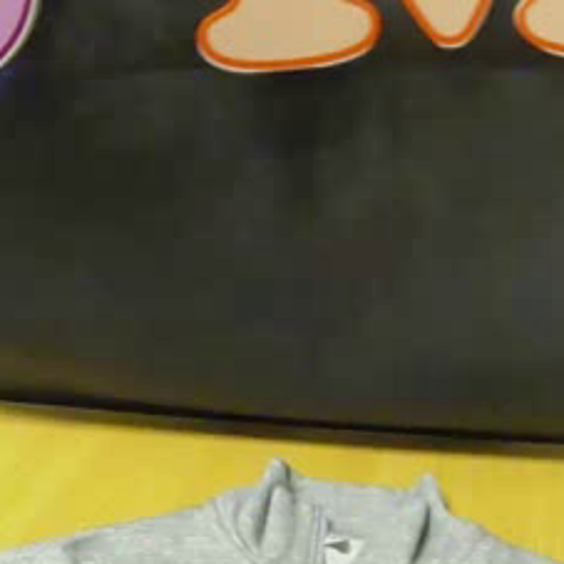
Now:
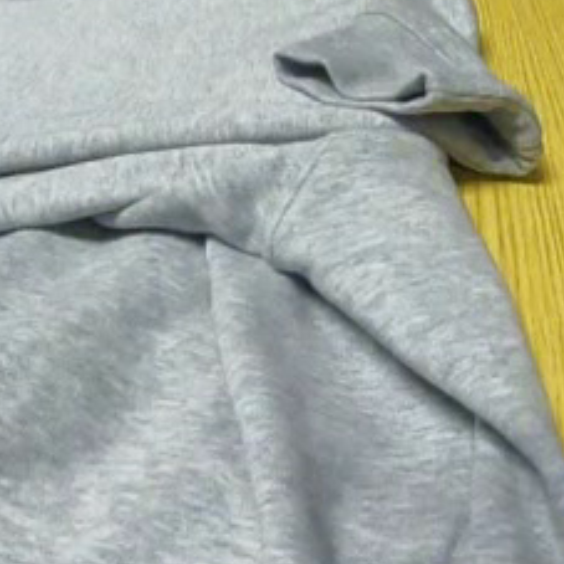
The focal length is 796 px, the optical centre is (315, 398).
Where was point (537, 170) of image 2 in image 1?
out of view
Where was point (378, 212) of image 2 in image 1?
out of view
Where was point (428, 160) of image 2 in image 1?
out of view
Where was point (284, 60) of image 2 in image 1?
out of view
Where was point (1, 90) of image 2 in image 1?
out of view
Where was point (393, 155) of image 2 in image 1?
out of view
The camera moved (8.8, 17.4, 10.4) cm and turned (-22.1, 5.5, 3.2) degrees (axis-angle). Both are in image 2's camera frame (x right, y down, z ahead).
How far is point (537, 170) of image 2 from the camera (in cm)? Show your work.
In image 1: out of view, so can't triangulate
Estimated depth ≈ 27.0 cm
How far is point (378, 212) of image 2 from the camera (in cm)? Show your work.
In image 1: out of view, so can't triangulate
Estimated depth ≈ 21.3 cm
